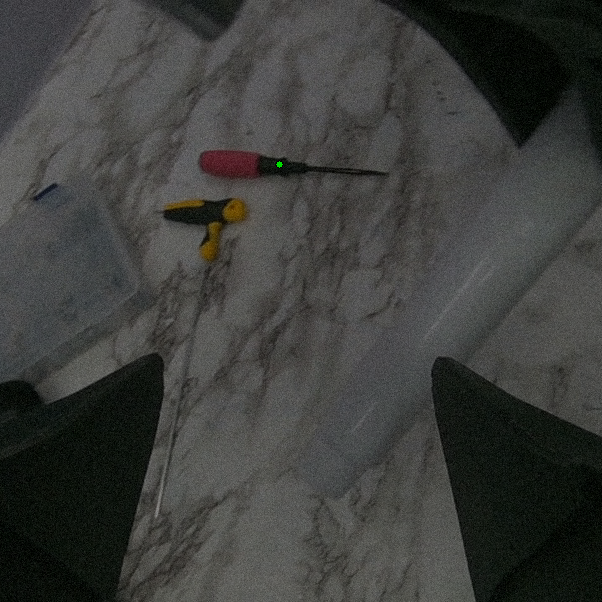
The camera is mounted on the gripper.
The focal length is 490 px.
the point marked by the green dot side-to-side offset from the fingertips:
left: 0.026 meters
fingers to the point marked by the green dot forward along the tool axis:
0.273 meters
